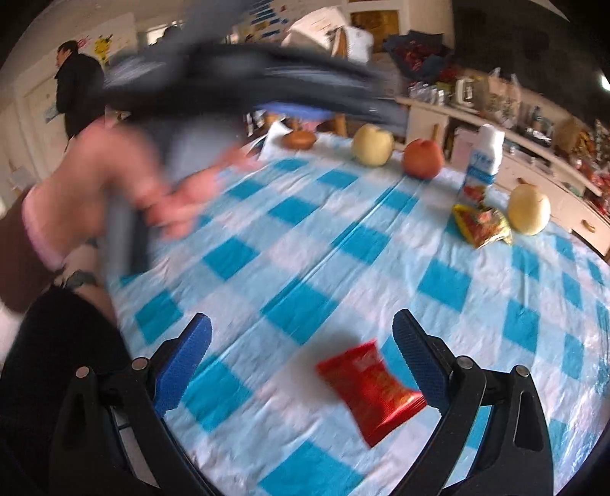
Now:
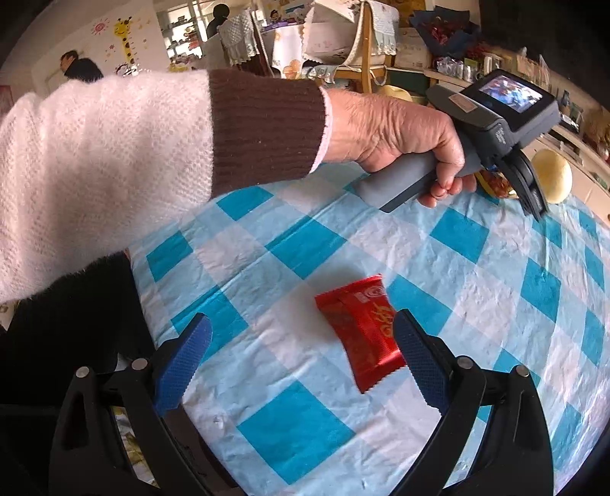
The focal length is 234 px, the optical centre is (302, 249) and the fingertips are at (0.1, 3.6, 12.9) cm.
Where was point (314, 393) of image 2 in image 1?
[325, 449]
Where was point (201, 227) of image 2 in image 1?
[189, 287]
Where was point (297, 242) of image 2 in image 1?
[291, 306]
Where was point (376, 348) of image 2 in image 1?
[379, 409]
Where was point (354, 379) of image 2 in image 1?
[361, 435]
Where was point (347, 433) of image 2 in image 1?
[358, 477]
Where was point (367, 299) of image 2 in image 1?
[366, 366]
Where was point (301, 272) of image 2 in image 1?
[299, 338]
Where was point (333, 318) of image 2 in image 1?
[335, 383]
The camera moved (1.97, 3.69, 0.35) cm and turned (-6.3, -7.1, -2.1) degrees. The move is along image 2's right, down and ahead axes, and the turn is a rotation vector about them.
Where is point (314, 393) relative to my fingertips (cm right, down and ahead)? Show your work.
Match in image 1: (325, 449)
Lens distortion: too large to triangulate
Depth by eye ≈ 13.2 cm
Right of the camera ≈ 0.8 cm
Down from the camera ≈ 9.4 cm
From the fingertips = (right, down, depth) - fingertips = (0.8, 9.4, 13.2) - (0.1, 3.6, 12.9) = (0.7, 5.8, 0.3) cm
If I closed now, would that point be between the fingertips? no
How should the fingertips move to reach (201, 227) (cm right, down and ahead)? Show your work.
Match in image 1: (189, 287)
Lens distortion: too large to triangulate
Depth by eye ≈ 25.7 cm
Right of the camera ≈ -11.8 cm
Down from the camera ≈ -2.6 cm
From the fingertips = (right, down, depth) - fingertips = (-11.8, -2.6, 25.7) - (0.1, 3.6, 12.9) = (-11.9, -6.2, 12.8) cm
If I closed now, would that point be between the fingertips? no
